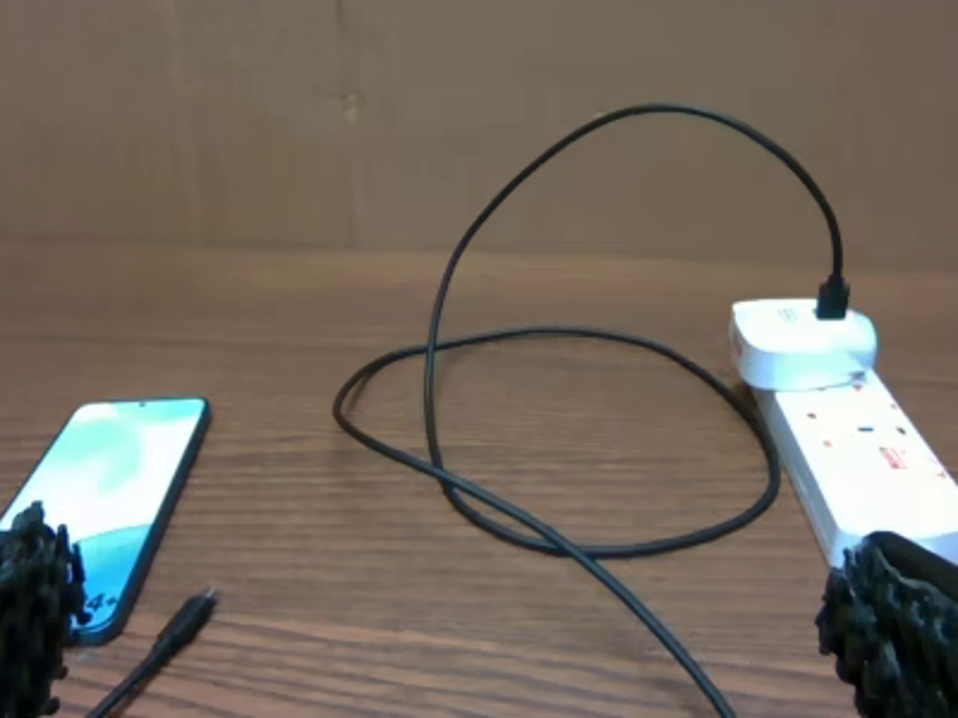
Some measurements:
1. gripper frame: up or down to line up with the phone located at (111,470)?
down
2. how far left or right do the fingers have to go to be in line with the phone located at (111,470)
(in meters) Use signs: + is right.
-0.180
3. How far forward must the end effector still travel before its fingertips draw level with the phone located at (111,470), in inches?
9.2
